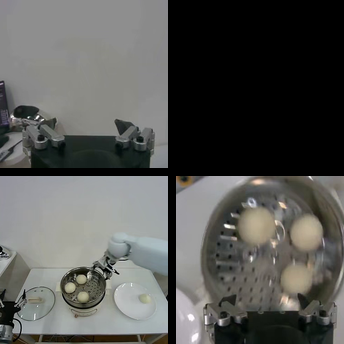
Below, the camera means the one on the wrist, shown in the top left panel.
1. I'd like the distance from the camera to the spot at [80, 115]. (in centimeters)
71.2 centimeters
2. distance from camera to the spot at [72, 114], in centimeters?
71.9 centimeters
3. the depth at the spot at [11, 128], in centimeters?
68.8 centimeters
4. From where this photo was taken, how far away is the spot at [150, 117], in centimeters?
65.9 centimeters
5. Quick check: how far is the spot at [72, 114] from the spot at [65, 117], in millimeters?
40 millimeters
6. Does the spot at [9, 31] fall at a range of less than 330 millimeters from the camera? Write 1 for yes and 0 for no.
0
